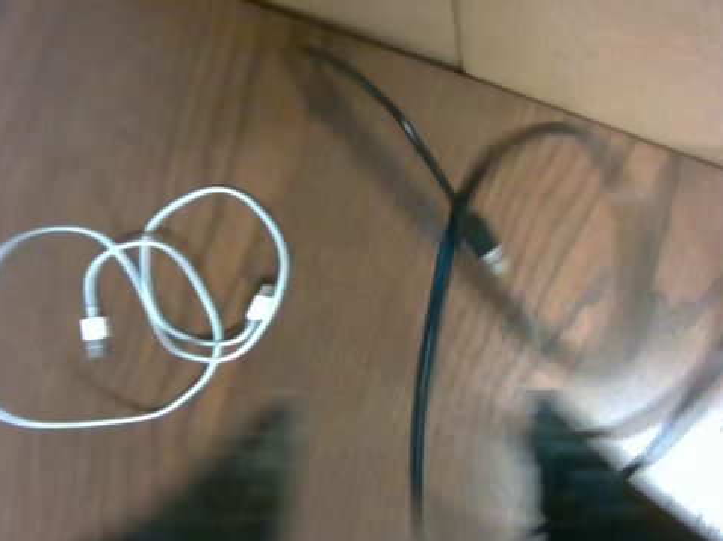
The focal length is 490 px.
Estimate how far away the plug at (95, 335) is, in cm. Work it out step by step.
True size ~ 2.8 cm
Endpoints: (95, 316), (95, 357)
Size in pixels = 357 - 316 = 41 px
Depth = focal length * true size / size in pixels = 490 * 2.8 / 41 = 33.5 cm
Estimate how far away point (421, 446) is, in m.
0.290
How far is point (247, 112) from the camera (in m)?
0.301
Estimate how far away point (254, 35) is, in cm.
29.8
